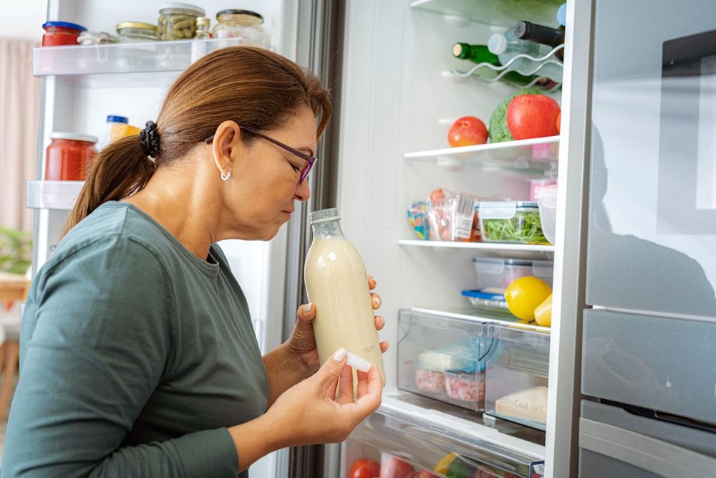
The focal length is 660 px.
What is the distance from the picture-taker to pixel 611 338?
3.59ft

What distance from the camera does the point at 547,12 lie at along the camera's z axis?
5.74 feet

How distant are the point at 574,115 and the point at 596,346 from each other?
40 cm

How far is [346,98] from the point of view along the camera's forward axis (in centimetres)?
168

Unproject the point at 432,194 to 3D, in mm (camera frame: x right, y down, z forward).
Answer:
(189, -113, 1694)

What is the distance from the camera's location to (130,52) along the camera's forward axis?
155cm

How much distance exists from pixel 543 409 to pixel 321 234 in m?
0.66

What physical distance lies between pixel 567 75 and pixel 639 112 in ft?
0.57

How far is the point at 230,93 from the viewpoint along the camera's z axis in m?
0.87

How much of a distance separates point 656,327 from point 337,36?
103cm

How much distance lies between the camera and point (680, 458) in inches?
38.6

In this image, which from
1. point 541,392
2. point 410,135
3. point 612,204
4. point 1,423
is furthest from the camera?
point 1,423

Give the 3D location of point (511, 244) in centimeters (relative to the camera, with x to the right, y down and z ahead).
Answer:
(35, 1, 152)

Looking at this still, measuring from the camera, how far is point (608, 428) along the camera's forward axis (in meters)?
1.10

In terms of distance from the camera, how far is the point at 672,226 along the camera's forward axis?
1009 mm

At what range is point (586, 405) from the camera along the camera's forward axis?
1.14 m

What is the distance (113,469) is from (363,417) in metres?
0.31

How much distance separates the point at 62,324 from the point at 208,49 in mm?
976

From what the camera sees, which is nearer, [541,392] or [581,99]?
[581,99]

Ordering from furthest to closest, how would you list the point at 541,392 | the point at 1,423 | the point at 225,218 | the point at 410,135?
1. the point at 1,423
2. the point at 410,135
3. the point at 541,392
4. the point at 225,218

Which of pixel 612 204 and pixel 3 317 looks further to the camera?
pixel 3 317

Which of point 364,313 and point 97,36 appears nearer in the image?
point 364,313

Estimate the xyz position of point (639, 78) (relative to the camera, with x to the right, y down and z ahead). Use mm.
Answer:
(452, -258, 1066)
